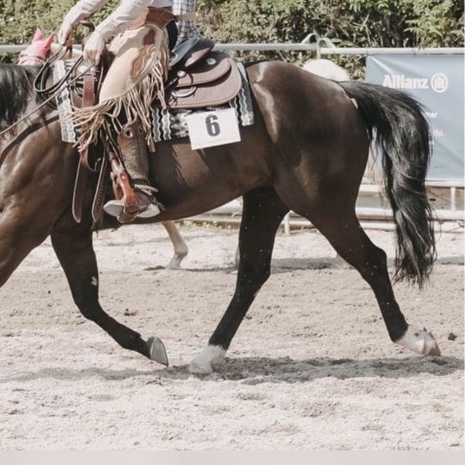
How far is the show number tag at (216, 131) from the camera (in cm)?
1040.6
